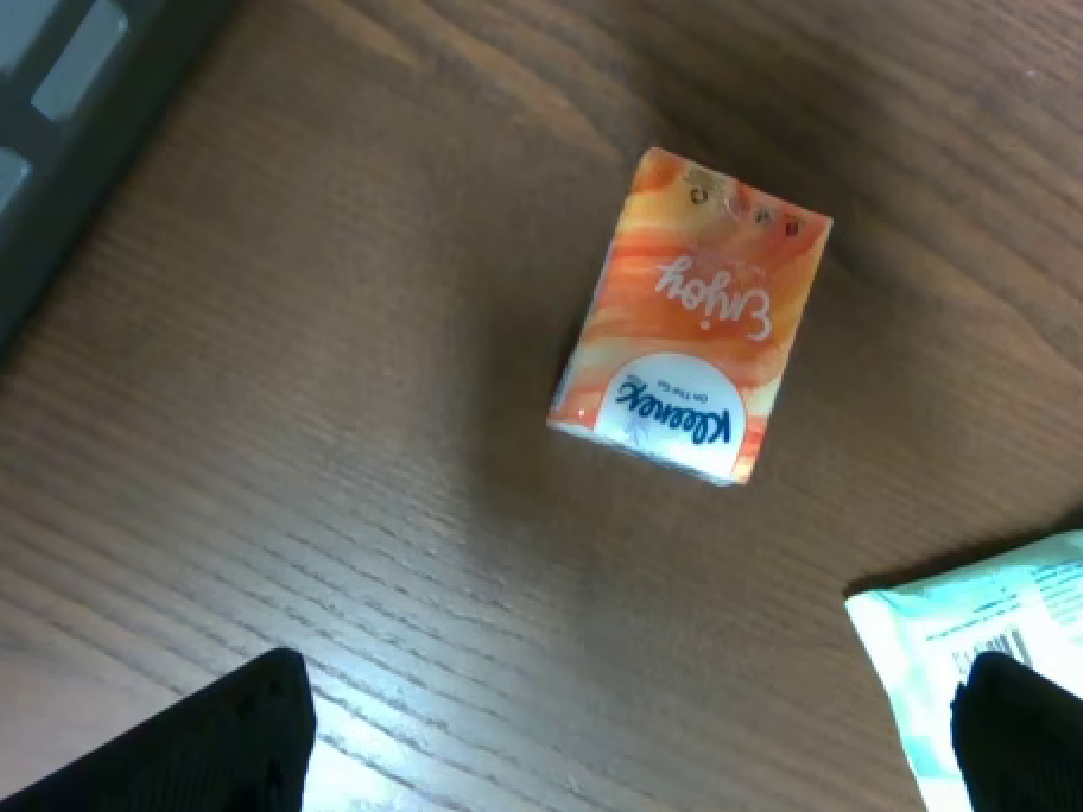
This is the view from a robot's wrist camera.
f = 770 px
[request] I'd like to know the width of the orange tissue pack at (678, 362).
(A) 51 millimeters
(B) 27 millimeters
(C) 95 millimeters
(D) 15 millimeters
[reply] A
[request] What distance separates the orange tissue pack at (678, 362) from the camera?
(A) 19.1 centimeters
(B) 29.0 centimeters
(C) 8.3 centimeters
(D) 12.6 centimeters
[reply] A
